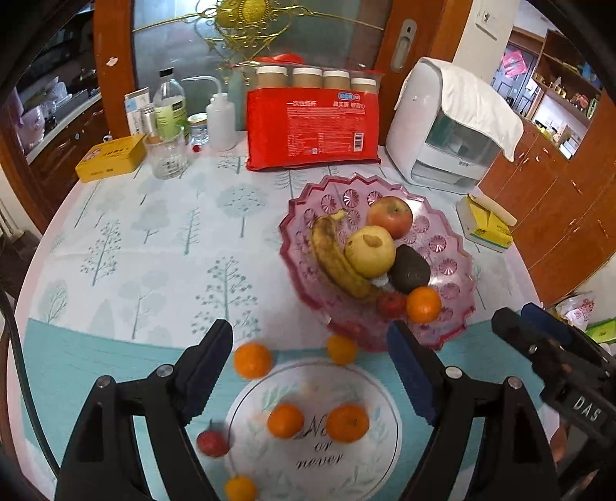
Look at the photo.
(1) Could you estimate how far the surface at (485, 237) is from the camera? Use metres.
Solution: 0.401
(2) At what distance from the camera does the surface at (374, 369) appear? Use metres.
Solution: 0.258
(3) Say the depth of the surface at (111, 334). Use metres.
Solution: 0.219
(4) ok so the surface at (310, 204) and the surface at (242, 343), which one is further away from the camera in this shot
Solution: surface at (310, 204)
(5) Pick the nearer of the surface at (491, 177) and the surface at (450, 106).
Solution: surface at (450, 106)
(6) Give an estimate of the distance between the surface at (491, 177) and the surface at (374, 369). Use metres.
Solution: 2.223
